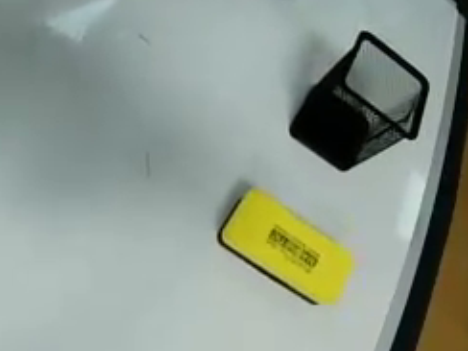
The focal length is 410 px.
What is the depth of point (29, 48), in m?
0.30
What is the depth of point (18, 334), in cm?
25.1
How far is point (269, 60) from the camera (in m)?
0.39
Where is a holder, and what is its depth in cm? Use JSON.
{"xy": [359, 104], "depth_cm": 29.7}
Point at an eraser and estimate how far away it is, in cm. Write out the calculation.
Position in the image: (286, 244)
Endpoints: (233, 210), (345, 287)
Size in the image = √((345 − 233)² + (287 − 210)²) = 136 px
True size ≈ 11.2 cm
Depth = focal length × true size / size in the image = 410 × 11.2 / 136 = 33.8 cm
